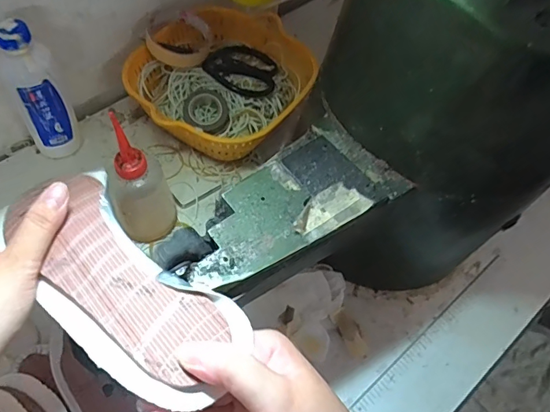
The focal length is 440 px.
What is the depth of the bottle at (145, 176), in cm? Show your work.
Opposite edges: (108, 112), (159, 239)
Actual size ≈ 14.1 cm
Size in pixels = sqrt((159 - 108)^2 + (239 - 112)^2) = 137 px
Distance from the camera = focal length * actual size / size in pixels = 440 * 14.1 / 137 = 45.3 cm
